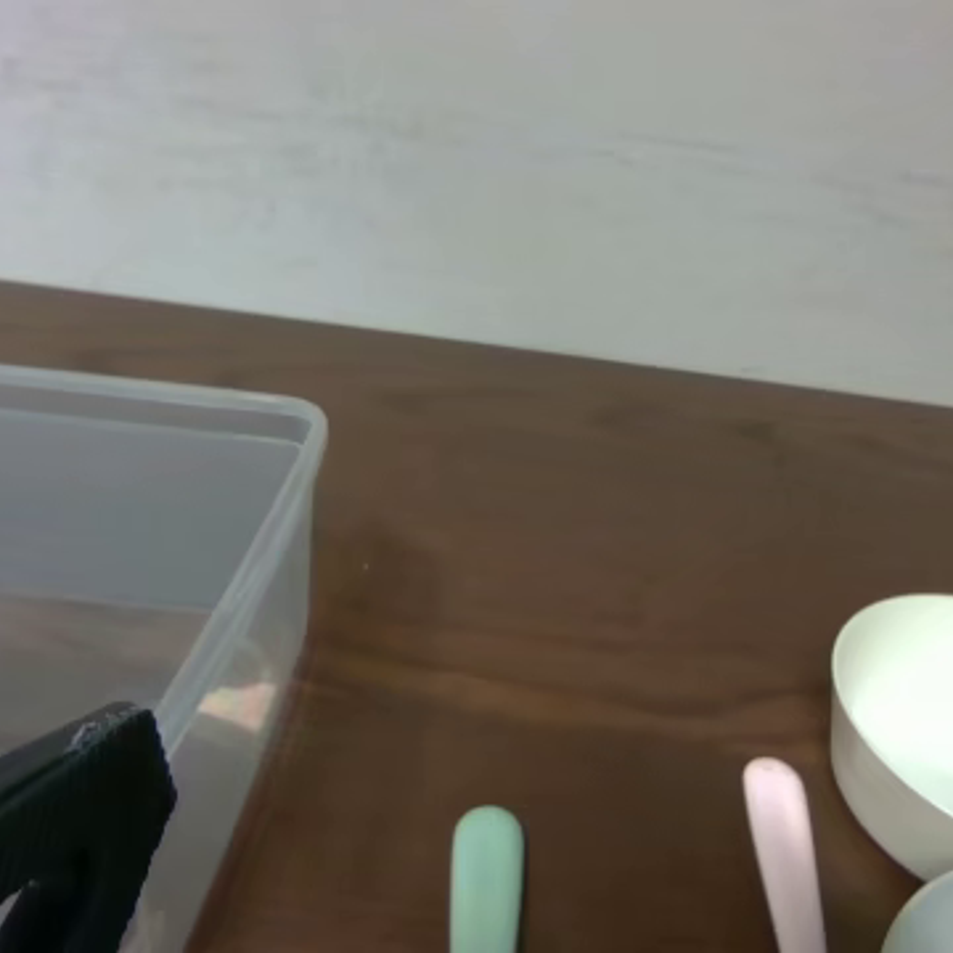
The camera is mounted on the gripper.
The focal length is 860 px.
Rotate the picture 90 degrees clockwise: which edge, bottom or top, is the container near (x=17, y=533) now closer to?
Top.
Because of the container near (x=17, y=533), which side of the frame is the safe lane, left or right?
Right.
